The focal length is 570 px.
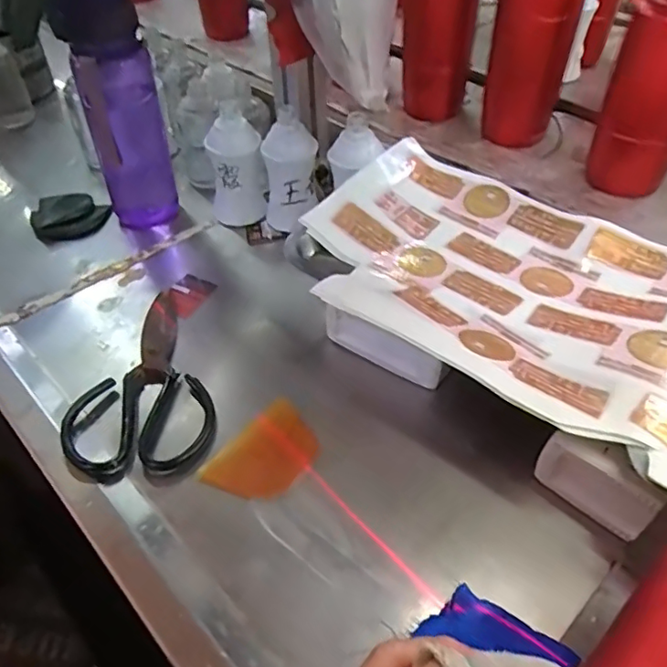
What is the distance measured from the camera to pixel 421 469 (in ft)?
1.319

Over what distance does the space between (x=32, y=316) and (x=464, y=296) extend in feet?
1.198

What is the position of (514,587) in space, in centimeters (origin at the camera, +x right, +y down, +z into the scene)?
(11.2, 15.8, 35.1)

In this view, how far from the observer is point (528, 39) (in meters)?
0.575

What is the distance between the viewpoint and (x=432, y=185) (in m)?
0.539

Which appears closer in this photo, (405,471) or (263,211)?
(405,471)

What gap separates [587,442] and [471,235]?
219 mm

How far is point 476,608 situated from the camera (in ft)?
0.997

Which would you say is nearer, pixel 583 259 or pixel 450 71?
pixel 583 259

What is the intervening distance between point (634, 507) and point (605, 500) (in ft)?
0.055

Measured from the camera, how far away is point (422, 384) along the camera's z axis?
1.456 ft

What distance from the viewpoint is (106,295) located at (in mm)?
516

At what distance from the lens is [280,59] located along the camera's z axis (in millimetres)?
546

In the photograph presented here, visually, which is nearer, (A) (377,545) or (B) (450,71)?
(A) (377,545)

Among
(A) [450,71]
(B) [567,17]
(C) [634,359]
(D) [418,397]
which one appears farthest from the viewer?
(A) [450,71]

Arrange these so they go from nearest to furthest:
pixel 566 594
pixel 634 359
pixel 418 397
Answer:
pixel 566 594 → pixel 634 359 → pixel 418 397

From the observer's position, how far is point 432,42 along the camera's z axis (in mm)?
638

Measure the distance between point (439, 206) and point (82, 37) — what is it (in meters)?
0.332

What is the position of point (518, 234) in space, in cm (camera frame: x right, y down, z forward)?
(15.9, -8.5, 50.0)

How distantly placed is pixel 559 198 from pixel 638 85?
11.2 cm

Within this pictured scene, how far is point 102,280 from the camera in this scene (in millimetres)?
525

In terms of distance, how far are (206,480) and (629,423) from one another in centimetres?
27.0

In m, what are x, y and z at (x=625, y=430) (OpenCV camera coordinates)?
(0.173, 0.058, 0.342)
